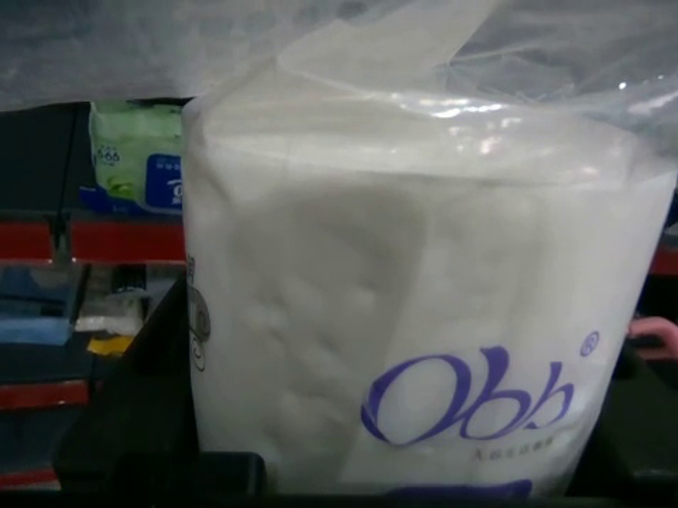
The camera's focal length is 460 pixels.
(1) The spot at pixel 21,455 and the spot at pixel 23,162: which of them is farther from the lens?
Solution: spot at pixel 21,455
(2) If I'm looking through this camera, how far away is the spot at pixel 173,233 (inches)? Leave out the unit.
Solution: 15.4
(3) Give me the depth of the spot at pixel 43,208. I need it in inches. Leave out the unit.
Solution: 14.6
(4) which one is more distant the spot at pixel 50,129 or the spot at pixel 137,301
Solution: spot at pixel 137,301
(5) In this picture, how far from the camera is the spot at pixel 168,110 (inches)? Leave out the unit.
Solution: 13.2
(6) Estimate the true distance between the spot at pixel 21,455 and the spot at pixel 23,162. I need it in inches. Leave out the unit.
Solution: 30.0
